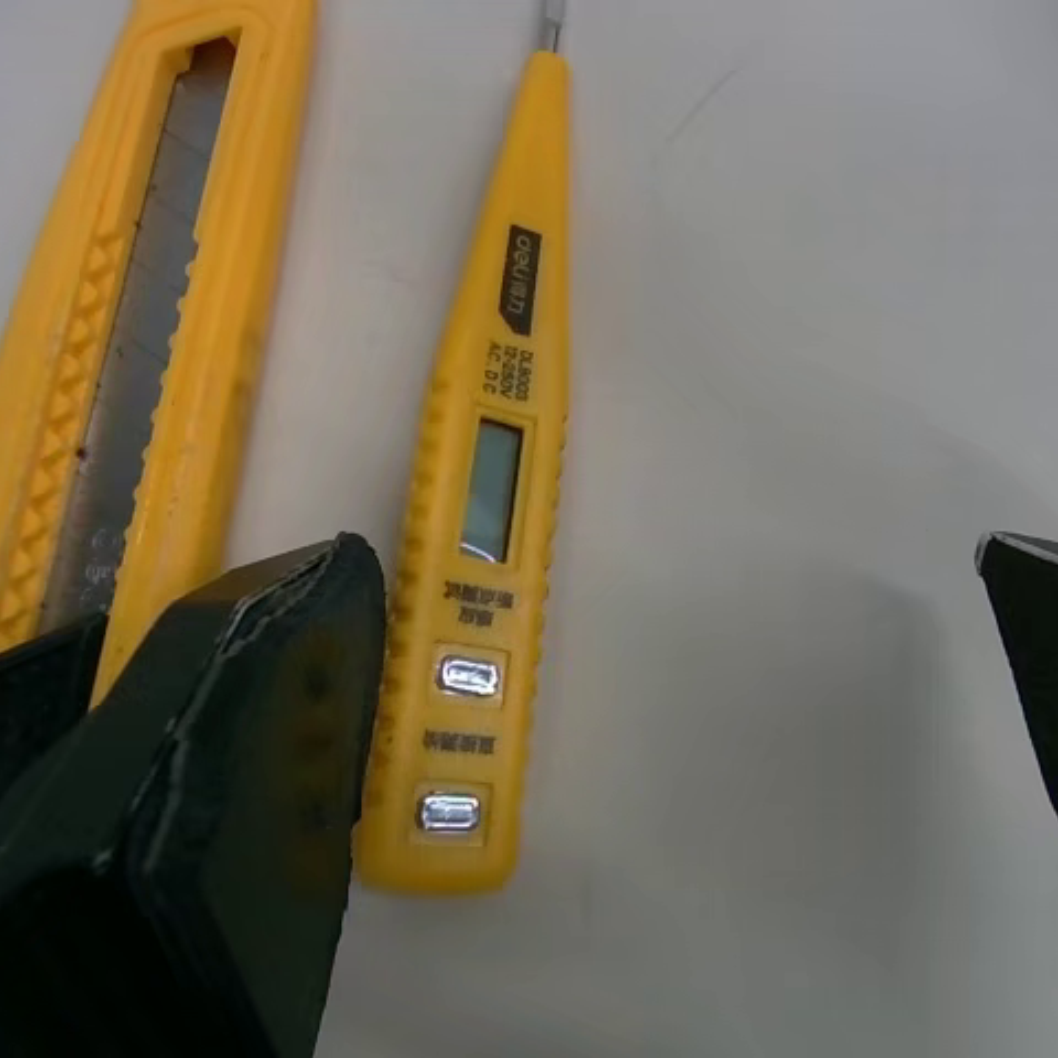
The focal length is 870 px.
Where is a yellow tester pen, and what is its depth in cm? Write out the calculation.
Location: (481, 474)
Edges: (420, 438), (560, 455)
Size in the image = √((560 − 420)² + (455 − 438)²) = 141 px
Real size ≈ 1.7 cm
Distance = focal length × real size ÷ size in the image = 870 × 1.7 ÷ 141 = 10.5 cm
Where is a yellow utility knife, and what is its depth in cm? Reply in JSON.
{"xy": [124, 331], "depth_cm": 11.6}
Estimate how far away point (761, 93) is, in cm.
13.3
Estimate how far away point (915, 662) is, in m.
0.111
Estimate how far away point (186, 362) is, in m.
0.107
